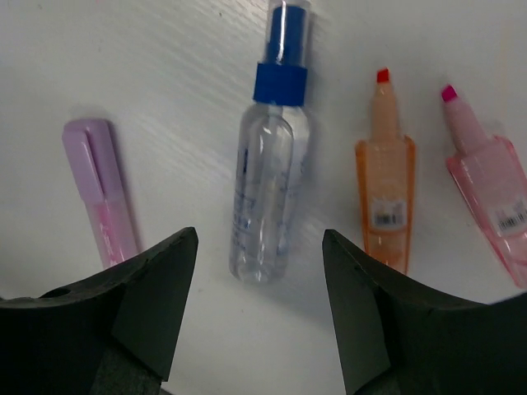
How far must the arm move sideways so the gripper is aligned with the purple highlighter @ (x=103, y=197)? Roughly is fine.
Answer: left 0.09 m
How far do I need to slide sideways to line up with the orange marker @ (x=384, y=206)? Roughly is fine.
Answer: right 0.06 m
How far ahead along the tool axis is the purple highlighter @ (x=103, y=197) from the TCP? Roughly is fine.
Answer: about 0.03 m
